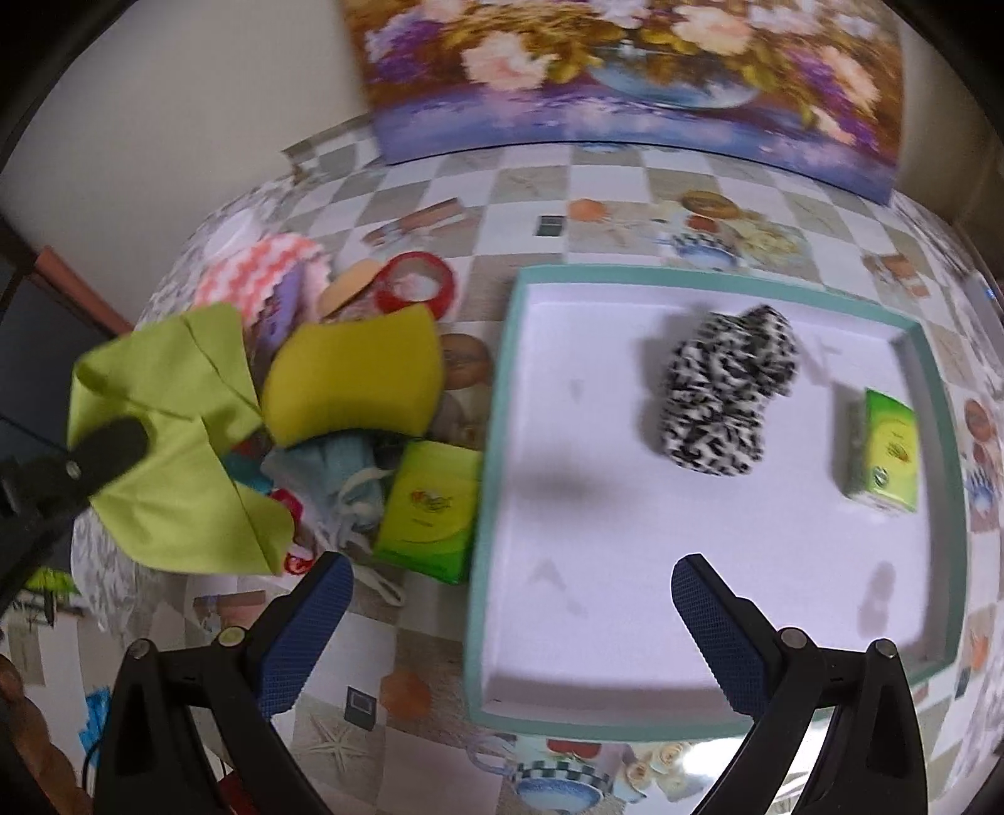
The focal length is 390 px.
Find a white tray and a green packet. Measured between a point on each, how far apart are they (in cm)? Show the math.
White tray: at (580, 646), depth ~ 16.2 cm
Green packet: at (427, 530), depth ~ 17.2 cm
Difference across the image ~ 9.1 cm
Depth difference = 17.2 - 16.2 = 1.0 cm
Straight-line distance = sqrt(difference across the image**2 + depth difference**2) = sqrt(9.1**2 + 1.0**2) = 9.2 cm
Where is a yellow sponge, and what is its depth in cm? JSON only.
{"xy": [371, 375], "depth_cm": 17.7}
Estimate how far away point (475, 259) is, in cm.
25.7
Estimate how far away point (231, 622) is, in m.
0.198
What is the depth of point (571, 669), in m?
0.158
